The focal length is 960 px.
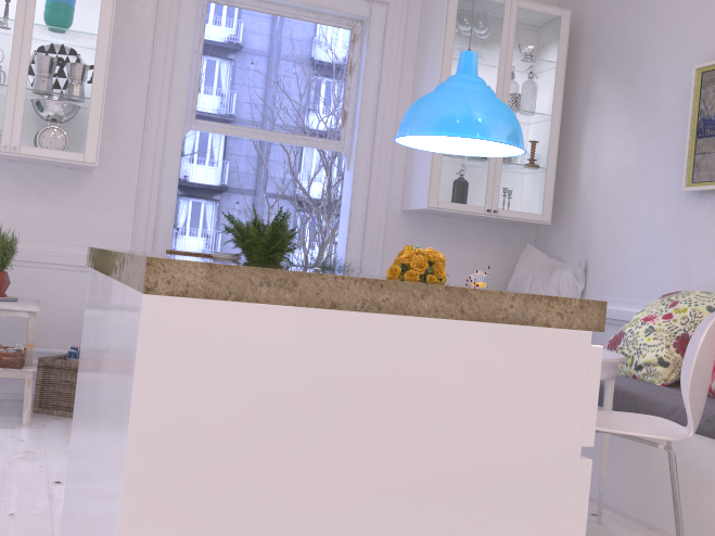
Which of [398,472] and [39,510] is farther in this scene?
[39,510]

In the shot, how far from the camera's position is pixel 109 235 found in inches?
209

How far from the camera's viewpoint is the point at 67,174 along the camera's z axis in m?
5.23

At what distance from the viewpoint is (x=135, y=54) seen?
532 centimetres

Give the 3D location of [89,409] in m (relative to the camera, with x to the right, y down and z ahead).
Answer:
(-0.47, 0.25, 1.75)

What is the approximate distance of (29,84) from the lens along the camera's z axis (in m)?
4.78

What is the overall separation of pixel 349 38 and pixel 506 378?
4.80 m

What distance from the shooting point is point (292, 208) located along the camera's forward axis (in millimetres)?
9072

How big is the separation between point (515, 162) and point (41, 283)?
274cm

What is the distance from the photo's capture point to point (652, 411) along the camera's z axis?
361 cm

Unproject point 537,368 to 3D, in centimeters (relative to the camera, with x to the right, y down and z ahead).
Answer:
(25, 14, 135)

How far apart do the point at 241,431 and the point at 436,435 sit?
27 centimetres

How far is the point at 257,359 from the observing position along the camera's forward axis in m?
1.22

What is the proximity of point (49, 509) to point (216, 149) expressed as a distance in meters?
6.01

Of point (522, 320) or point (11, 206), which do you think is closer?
point (522, 320)

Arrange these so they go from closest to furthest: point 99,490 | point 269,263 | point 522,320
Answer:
point 522,320 → point 99,490 → point 269,263

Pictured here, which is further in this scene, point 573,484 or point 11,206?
point 11,206

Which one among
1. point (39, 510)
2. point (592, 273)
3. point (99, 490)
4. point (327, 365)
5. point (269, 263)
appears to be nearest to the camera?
point (327, 365)

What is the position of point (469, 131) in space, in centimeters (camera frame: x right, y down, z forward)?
(44, -54, 378)

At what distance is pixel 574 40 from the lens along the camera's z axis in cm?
591

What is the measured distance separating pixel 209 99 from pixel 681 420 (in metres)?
3.33

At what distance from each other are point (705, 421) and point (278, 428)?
2500 mm

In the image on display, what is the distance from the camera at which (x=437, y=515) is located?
1306 millimetres
